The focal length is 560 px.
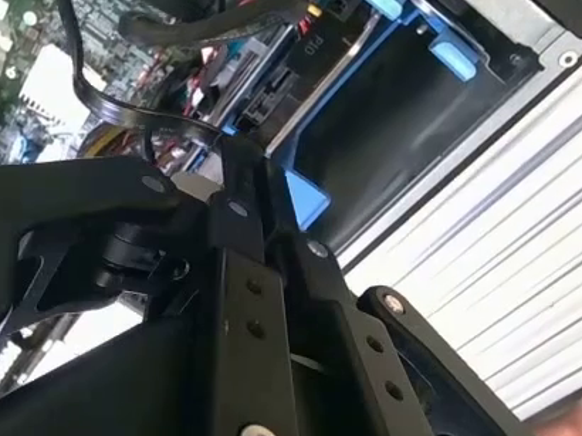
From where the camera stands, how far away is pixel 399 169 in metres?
0.225

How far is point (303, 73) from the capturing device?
0.199 m

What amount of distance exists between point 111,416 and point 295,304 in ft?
0.165

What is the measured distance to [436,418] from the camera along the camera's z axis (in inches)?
4.22

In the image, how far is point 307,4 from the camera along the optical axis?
18.1cm

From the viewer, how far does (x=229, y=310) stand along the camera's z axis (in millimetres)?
85

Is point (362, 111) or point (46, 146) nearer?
point (362, 111)

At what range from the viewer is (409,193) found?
0.666 feet

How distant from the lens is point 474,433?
100 millimetres

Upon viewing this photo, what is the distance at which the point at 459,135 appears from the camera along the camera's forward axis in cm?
19.7

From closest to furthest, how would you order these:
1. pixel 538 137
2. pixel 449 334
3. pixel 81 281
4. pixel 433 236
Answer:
pixel 81 281 → pixel 538 137 → pixel 433 236 → pixel 449 334

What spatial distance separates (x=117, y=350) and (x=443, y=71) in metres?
0.208

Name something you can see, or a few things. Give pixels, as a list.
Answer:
- black wire [145,121]

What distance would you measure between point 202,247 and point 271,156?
11.8cm

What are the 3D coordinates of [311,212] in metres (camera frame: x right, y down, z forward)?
(0.008, -0.002, 0.224)

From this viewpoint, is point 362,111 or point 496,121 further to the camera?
point 362,111

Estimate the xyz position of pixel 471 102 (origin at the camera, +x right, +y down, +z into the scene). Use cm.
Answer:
(6.3, -4.0, 20.4)

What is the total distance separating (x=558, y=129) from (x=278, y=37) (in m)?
0.227
